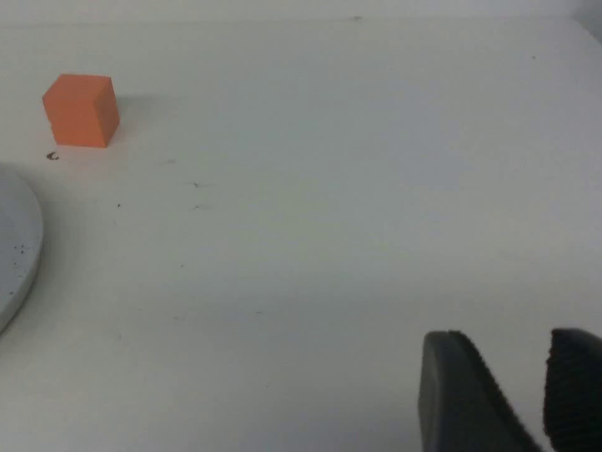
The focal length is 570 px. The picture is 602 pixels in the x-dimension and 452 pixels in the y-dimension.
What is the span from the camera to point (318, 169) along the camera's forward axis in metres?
0.37

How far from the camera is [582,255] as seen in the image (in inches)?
12.68

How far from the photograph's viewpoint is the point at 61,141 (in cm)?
38.4

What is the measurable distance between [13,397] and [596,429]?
0.773 feet

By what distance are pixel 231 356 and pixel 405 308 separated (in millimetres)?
91

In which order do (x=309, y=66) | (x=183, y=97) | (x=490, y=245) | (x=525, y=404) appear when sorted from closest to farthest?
1. (x=525, y=404)
2. (x=490, y=245)
3. (x=183, y=97)
4. (x=309, y=66)

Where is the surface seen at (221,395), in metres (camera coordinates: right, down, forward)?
(-0.036, 0.075, 0.250)

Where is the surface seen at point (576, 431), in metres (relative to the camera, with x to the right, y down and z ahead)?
(0.049, 0.037, 0.103)

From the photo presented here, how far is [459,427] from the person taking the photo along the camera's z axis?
0.08 meters

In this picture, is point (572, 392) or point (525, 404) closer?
point (572, 392)

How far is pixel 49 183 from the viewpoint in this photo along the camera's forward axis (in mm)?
356

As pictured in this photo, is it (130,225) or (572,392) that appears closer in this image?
(572,392)

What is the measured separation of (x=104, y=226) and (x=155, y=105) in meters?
0.14

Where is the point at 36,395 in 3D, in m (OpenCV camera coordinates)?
(-0.117, 0.075, 0.248)

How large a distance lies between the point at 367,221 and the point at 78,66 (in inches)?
11.43

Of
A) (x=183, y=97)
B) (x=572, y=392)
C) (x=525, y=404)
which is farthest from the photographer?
(x=183, y=97)

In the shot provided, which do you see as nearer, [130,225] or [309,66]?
[130,225]

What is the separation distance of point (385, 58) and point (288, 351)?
1.020 ft

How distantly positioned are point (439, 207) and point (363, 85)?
15.2cm

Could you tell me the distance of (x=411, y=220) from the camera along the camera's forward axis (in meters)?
0.34

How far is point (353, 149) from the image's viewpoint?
39.3 centimetres

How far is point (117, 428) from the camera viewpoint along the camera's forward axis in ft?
0.78

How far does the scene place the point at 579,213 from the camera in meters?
0.35
